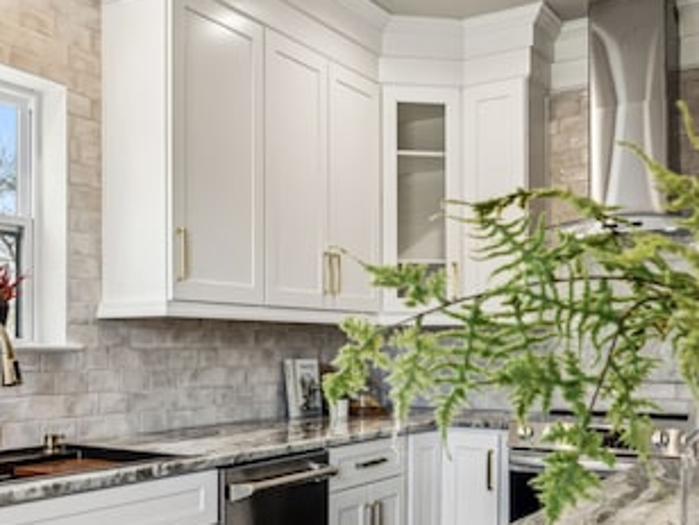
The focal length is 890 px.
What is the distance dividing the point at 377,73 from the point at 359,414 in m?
1.57

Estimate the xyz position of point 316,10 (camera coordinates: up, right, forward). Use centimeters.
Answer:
(102, -14, 377)

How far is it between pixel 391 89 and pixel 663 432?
6.32ft

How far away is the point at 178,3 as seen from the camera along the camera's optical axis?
3.01 meters

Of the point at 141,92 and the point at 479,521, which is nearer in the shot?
the point at 141,92

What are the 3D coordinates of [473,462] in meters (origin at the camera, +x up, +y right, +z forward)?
(-0.85, 0.52, 3.77)

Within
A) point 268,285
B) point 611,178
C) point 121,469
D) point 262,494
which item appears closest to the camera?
point 121,469

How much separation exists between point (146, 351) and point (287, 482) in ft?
2.58

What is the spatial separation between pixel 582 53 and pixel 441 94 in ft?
2.32

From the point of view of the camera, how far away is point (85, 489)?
82.2 inches

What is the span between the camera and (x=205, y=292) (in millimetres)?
3046

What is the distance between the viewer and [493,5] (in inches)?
166

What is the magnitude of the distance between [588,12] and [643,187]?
85 cm

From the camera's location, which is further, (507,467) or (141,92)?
(507,467)

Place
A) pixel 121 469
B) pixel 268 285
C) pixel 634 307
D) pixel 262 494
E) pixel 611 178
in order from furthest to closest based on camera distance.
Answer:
pixel 611 178 > pixel 268 285 > pixel 262 494 > pixel 121 469 > pixel 634 307

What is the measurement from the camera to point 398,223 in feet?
13.9

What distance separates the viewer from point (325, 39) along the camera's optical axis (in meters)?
3.83

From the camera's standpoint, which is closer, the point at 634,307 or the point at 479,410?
the point at 634,307

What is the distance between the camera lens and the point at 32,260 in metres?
2.87

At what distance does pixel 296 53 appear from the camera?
3614mm

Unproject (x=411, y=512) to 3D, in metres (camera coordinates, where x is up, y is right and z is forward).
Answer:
(-1.03, 0.25, 3.63)

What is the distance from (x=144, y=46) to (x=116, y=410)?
1.23 meters

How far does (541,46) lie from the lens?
4.39 m
